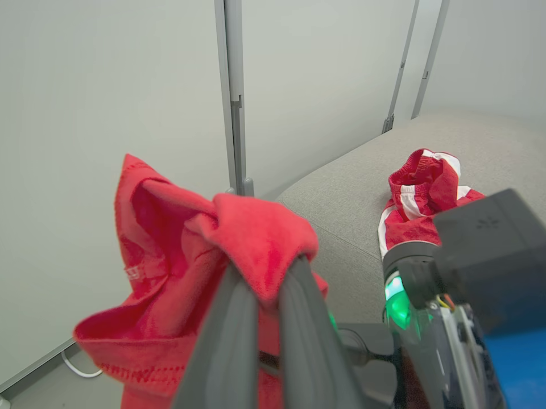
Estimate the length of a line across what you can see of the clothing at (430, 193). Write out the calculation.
True size ≈ 19.3 cm
Endpoints: (380, 248), (459, 162)
Size in pixels = √((459 - 380)² + (248 - 162)²) = 117 px
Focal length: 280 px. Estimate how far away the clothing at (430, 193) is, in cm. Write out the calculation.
Depth = focal length × true size / size in pixels = 280 × 19.3 / 117 = 46.2 cm
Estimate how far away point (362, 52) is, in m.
1.09
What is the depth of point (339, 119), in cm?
117.5
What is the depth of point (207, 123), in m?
0.69
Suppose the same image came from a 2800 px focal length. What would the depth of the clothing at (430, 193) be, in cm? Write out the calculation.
Depth = focal length × true size / size in pixels = 2800 × 19.3 / 117 = 461.9 cm
